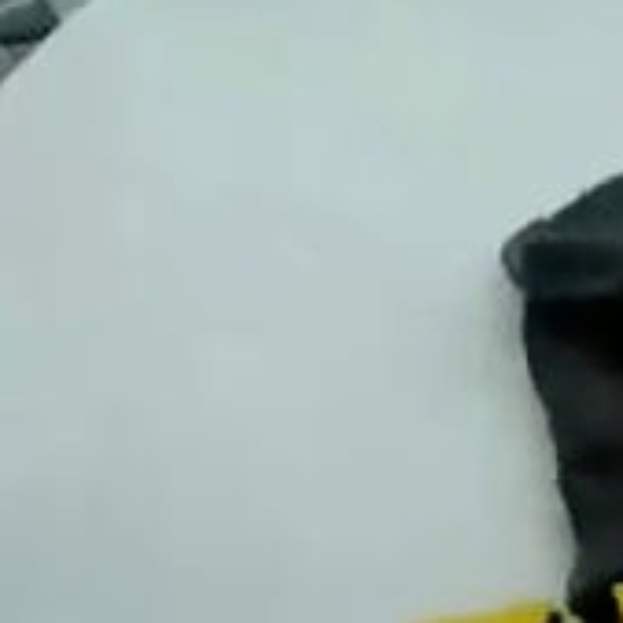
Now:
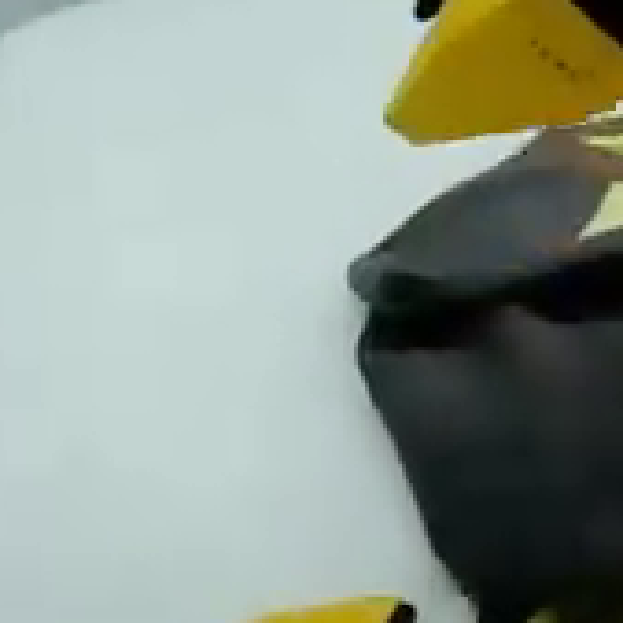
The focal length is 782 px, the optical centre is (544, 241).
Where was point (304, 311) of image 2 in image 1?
[448, 281]
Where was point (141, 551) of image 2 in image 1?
[227, 506]
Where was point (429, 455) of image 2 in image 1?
[586, 452]
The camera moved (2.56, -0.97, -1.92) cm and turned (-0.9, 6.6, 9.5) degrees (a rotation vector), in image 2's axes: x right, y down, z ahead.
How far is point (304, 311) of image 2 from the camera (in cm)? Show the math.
Same point in image 1: (448, 281)
Lens distortion: too large to triangulate
Depth ≈ 25.9 cm
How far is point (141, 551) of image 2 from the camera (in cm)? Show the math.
Same point in image 1: (227, 506)
Lens distortion: too large to triangulate
Depth ≈ 18.2 cm
